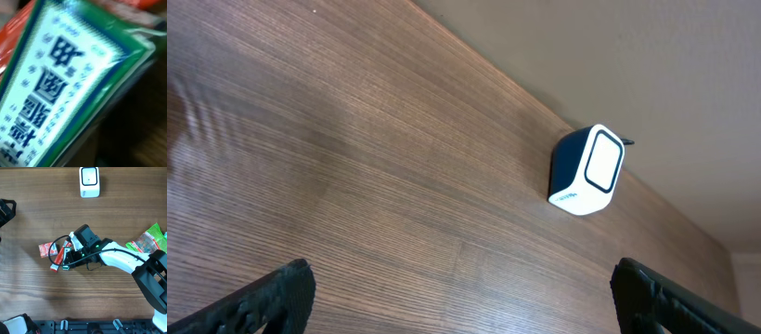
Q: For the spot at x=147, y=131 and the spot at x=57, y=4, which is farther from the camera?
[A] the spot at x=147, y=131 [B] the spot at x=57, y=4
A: A
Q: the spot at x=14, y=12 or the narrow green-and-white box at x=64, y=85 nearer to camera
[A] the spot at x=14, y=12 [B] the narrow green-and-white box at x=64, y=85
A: B
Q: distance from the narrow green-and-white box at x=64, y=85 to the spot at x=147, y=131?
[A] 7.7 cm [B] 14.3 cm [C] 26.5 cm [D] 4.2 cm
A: D
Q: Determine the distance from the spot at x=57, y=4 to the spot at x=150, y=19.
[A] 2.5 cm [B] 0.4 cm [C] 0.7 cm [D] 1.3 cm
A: A
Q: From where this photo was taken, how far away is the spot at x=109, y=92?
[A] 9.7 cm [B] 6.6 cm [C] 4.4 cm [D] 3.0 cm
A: B
